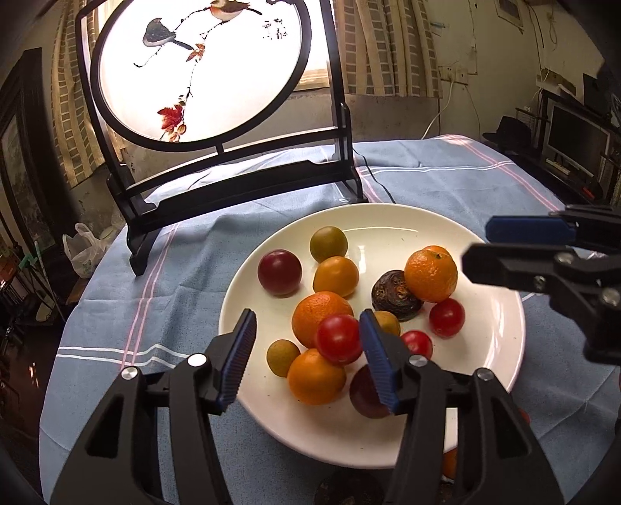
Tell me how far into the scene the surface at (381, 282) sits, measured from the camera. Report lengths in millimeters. 185 millimeters
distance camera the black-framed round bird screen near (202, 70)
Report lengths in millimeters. 207 millimeters
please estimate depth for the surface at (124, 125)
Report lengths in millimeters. 208 millimeters
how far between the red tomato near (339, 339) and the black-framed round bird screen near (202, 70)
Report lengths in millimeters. 323 millimeters
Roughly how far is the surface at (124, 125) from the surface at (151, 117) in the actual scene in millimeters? 41 millimeters
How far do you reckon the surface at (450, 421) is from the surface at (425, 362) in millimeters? 85 millimeters
